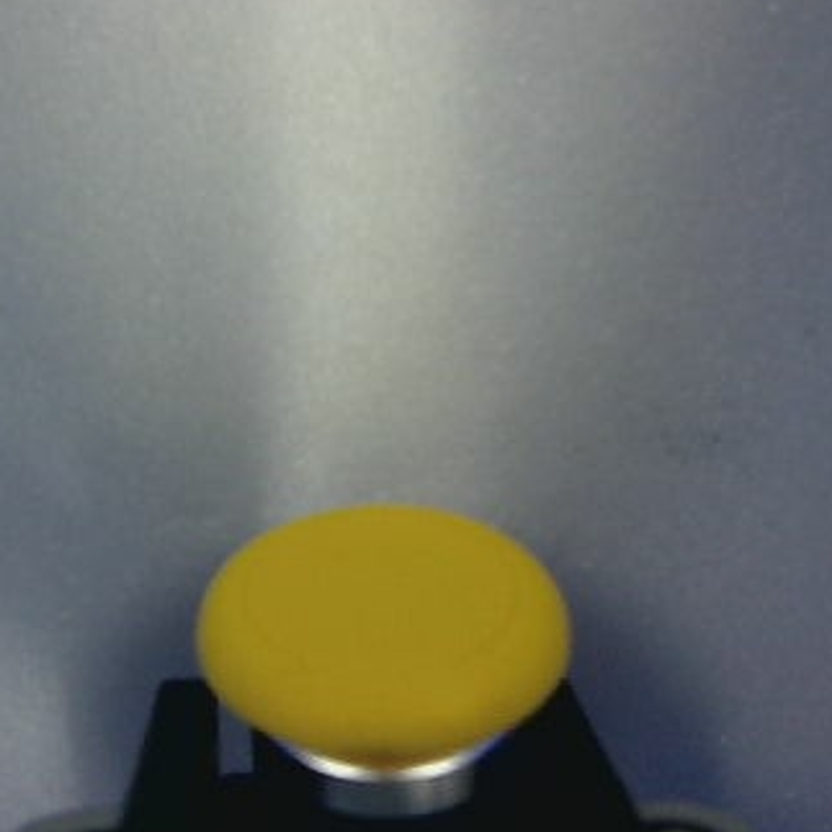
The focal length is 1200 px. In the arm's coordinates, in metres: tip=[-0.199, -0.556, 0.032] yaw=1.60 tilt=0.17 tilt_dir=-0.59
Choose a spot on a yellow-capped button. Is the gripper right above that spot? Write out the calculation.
Yellow-capped button: pixel (379, 634)
Spot straight below the gripper: (361, 736)
Gap right in the picture ≈ 0.003 m
Gap up in the picture ≈ 0.032 m
Picture right, in the arm's axes = (cos(yaw), sin(yaw)) = (cos(1.60), sin(1.60)) = (-0.029, 1.000)
Picture up, in the arm's axes = (-sin(yaw), cos(yaw)) = (-1.000, -0.029)
Move = gap right × picture right + gap up × picture up = 0.003 × (-0.029, 1.000) + 0.032 × (-1.000, -0.029) = (-0.032, 0.002) m
Goal = tip + move = (-0.199, -0.556) + (-0.032, 0.002) = (-0.231, -0.554) m
Distance to move = √((-0.032)² + 0.002²) = 0.032 m
Lined up (within 0.02 m)? 0.032 ≥ 0.02, so no
